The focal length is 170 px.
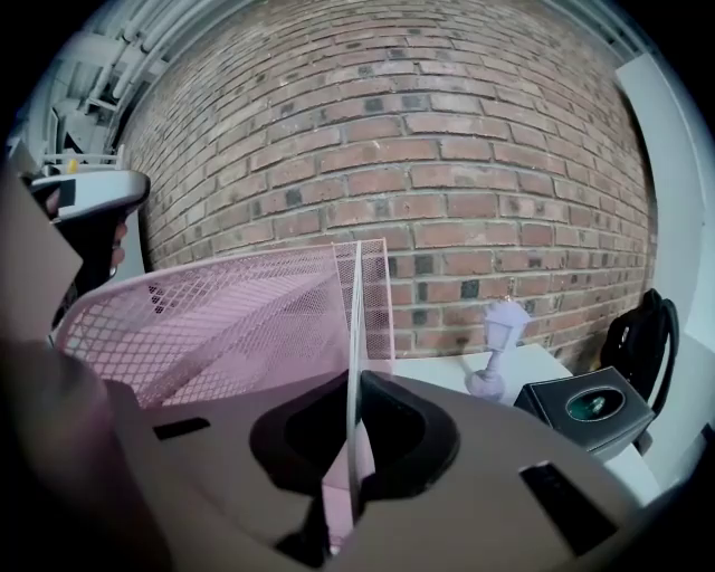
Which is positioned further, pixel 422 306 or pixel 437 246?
pixel 422 306

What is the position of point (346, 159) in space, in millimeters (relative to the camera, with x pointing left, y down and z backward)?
(25, -258, -292)

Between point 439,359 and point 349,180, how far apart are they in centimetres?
45.3

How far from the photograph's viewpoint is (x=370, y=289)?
35.9 centimetres

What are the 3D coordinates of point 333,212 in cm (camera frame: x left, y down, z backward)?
(5.3, -15.3, -32.7)

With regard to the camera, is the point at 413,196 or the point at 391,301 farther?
the point at 391,301

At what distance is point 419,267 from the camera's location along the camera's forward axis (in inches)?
13.06

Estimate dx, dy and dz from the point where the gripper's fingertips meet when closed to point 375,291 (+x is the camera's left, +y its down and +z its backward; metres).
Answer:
(-0.042, -0.045, -0.251)

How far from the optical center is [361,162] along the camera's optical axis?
290mm

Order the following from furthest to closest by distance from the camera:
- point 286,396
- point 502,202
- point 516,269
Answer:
point 516,269
point 502,202
point 286,396

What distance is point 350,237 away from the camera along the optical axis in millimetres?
336

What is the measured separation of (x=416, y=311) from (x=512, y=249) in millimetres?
256

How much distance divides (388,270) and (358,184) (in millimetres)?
184

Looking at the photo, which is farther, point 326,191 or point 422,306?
point 422,306

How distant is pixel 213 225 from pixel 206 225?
0.041m

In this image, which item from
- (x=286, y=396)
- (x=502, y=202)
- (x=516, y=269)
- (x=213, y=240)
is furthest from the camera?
(x=213, y=240)

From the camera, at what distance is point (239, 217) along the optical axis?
1.185ft

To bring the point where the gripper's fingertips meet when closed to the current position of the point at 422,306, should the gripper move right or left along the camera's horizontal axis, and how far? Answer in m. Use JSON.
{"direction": "right", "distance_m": 0.145}

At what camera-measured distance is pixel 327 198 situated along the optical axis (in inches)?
12.60

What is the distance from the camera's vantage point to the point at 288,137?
291 millimetres

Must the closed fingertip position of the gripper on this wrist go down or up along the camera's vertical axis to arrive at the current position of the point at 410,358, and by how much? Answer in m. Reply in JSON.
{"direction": "down", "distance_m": 0.124}

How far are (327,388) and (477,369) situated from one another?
15.88 inches

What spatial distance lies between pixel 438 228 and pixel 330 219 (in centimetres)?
21.9

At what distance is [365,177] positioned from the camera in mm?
298

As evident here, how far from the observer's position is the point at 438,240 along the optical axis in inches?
12.26

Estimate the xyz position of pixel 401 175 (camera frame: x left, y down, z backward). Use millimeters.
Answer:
(-82, -216, -288)

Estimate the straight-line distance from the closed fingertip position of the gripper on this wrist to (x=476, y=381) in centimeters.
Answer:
32.6
